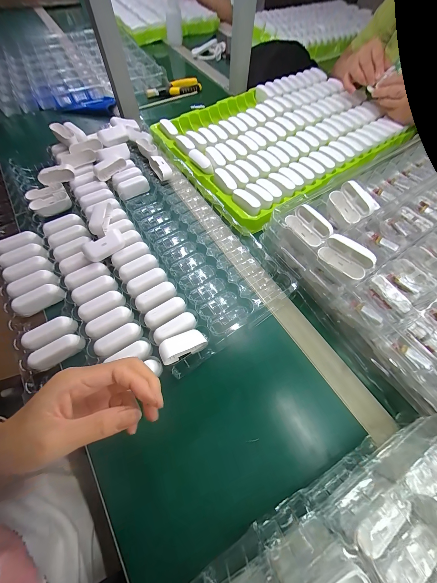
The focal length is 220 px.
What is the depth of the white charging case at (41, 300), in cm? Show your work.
Edge pixels: (13, 311), (62, 289)
True size ≈ 8.1 cm
Size in pixels = √((62 - 13)² + (311 - 289)²) = 54 px
Distance = focal length · true size / size in pixels = 220 · 8.1 / 54 = 33.0 cm
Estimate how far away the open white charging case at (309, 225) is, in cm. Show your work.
Edge pixels: (296, 208), (328, 238)
True size ≈ 6.5 cm
Size in pixels = √((328 - 296)² + (238 - 208)²) = 44 px
Distance = focal length · true size / size in pixels = 220 · 6.5 / 44 = 32.5 cm
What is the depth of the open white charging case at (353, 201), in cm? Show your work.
Edge pixels: (331, 217), (367, 192)
True size ≈ 7.0 cm
Size in pixels = √((367 - 331)² + (217 - 192)²) = 44 px
Distance = focal length · true size / size in pixels = 220 · 7.0 / 44 = 35.0 cm
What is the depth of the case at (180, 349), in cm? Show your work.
Edge pixels: (160, 356), (203, 335)
True size ≈ 6.5 cm
Size in pixels = √((203 - 160)² + (356 - 335)²) = 48 px
Distance = focal length · true size / size in pixels = 220 · 6.5 / 48 = 29.8 cm
